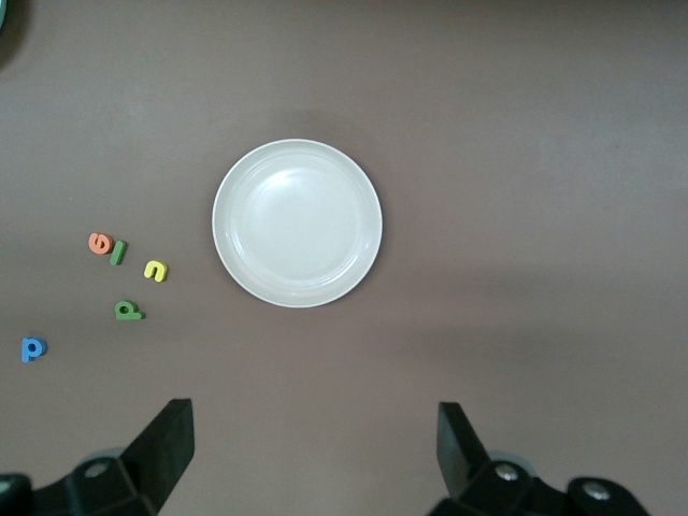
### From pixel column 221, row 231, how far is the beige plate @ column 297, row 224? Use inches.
3.5 in or so.

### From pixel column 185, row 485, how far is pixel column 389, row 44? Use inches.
24.9 in or so.

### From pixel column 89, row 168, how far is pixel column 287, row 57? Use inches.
10.8 in or so.

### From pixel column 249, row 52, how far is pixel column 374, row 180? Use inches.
8.1 in or so.

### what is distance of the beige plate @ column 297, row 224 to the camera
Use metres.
The camera is 0.507 m from the beige plate @ column 297, row 224.

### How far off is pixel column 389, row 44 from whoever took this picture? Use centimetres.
About 47.6 cm from the camera.

